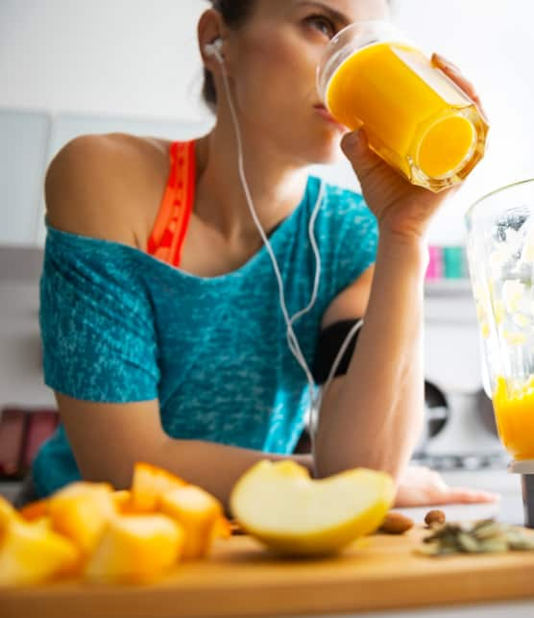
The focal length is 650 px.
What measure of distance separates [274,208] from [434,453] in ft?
4.78

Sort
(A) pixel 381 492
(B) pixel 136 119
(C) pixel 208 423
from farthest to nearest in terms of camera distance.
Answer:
(B) pixel 136 119 > (C) pixel 208 423 > (A) pixel 381 492

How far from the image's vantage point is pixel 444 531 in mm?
333

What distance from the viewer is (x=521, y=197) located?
0.56 m

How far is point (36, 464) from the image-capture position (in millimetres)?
1024

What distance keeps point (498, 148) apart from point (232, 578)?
2447 millimetres

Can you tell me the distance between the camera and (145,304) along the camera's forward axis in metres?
0.89

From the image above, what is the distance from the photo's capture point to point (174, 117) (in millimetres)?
2221

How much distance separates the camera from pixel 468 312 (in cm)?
243

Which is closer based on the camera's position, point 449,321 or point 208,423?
point 208,423

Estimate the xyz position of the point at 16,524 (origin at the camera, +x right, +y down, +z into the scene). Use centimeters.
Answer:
(-10, 8, 25)

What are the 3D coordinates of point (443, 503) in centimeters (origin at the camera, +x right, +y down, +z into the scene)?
(23, 25, 83)

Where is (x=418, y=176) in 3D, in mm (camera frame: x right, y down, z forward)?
(163, -143, 696)

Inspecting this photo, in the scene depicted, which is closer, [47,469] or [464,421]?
[47,469]

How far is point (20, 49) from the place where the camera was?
2.12 m

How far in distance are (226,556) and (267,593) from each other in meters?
0.08

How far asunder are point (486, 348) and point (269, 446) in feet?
1.58

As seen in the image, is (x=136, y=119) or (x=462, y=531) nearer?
(x=462, y=531)

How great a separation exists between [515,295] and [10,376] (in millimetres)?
1912

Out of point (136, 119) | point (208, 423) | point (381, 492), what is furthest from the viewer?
point (136, 119)

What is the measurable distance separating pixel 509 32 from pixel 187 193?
6.33 feet

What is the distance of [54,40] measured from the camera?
2135mm

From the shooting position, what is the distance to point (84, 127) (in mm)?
2082
